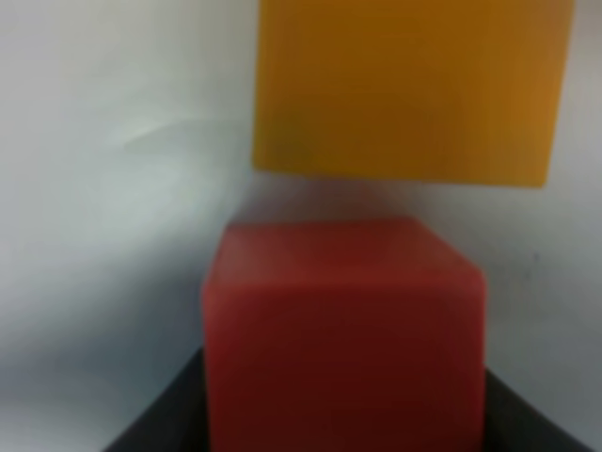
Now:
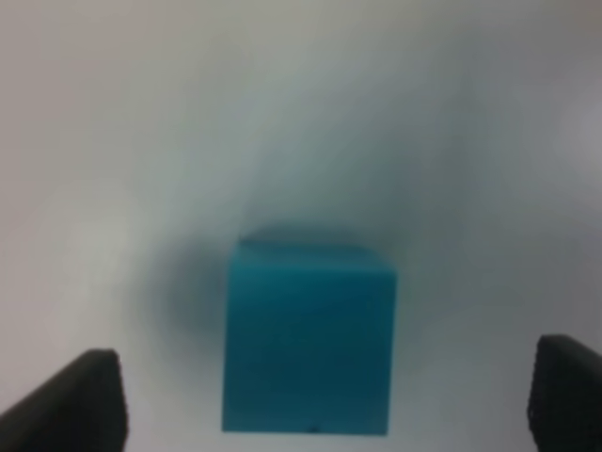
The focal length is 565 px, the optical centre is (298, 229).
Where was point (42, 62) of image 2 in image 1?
out of view
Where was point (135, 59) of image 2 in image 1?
out of view
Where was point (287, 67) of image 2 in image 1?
out of view
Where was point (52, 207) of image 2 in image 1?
out of view
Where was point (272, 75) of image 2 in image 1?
out of view
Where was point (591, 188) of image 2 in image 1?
out of view
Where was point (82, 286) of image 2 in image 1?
out of view
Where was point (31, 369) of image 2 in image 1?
out of view
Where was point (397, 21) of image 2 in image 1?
out of view
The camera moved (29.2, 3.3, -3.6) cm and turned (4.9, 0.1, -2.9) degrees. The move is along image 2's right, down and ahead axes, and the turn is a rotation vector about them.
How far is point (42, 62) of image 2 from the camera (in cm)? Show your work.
Match in image 1: out of view, so can't triangulate
Depth by eye ≈ 14.2 cm
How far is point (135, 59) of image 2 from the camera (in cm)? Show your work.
Match in image 1: out of view, so can't triangulate
Depth by eye ≈ 14.2 cm
